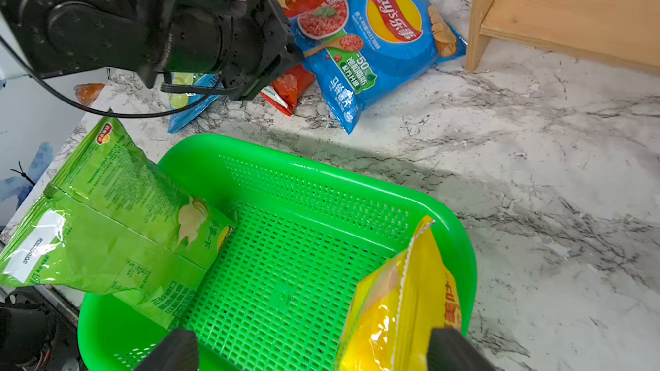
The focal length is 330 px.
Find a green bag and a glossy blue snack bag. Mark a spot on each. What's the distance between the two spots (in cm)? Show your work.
Green bag: at (115, 230), depth ~ 32.1 cm
Glossy blue snack bag: at (387, 35), depth ~ 41.8 cm
Gap in the image plane ~ 35.8 cm
Depth gap = 41.8 - 32.1 = 9.7 cm
Straight-line distance = sqrt(gap in the image plane**2 + depth gap**2) = sqrt(35.8**2 + 9.7**2) = 37.1 cm
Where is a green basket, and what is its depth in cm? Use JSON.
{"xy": [322, 222], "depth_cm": 41.7}
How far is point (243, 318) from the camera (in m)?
0.399
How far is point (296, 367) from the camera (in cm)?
36.1
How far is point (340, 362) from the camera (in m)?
0.197
